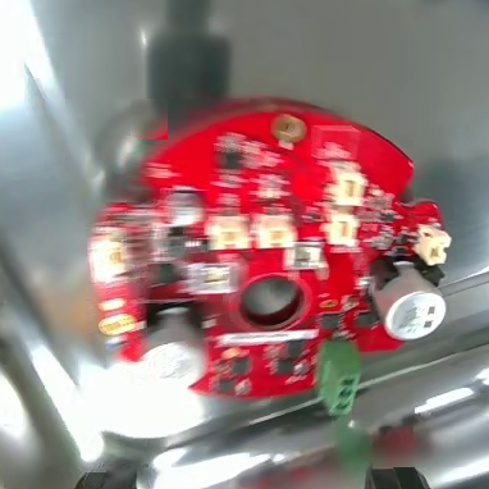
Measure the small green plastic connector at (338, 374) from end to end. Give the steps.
Actual size ≈ 2.2 cm
Edges: (338, 341), (338, 415)
Size in pixels = 415 − 341 = 74 px
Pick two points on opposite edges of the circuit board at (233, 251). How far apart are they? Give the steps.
Actual size ≈ 8.9 cm
Edges: (93, 271), (441, 223)
Size in pixels = √((441 − 93)² + (271 − 223)²) = 351 px
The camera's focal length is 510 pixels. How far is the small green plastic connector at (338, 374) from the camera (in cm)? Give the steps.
Distance from the camera = focal length × actual size ÷ size in pixels = 510 × 2.2 ÷ 74 = 15.2 cm
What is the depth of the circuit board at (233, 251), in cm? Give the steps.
Distance from the camera = focal length × actual size ÷ size in pixels = 510 × 8.9 ÷ 351 = 12.9 cm
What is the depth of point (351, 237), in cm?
12.9
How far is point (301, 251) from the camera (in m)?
0.131
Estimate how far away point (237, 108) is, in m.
0.128
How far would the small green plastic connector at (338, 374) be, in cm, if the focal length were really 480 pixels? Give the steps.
Distance from the camera = focal length × actual size ÷ size in pixels = 480 × 2.2 ÷ 74 = 14.3 cm
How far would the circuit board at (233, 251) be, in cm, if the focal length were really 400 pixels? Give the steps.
Distance from the camera = focal length × actual size ÷ size in pixels = 400 × 8.9 ÷ 351 = 10.1 cm
